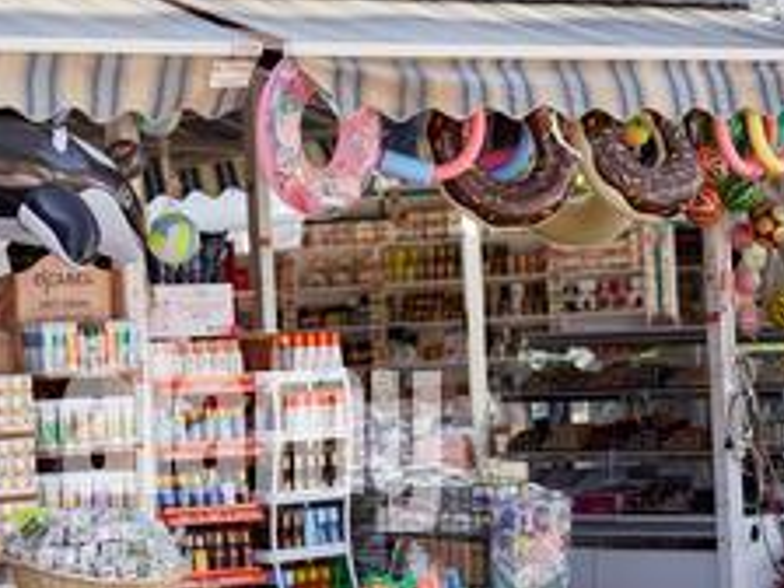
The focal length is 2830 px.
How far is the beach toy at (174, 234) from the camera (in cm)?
1416.4
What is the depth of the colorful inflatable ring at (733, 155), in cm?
1446.9
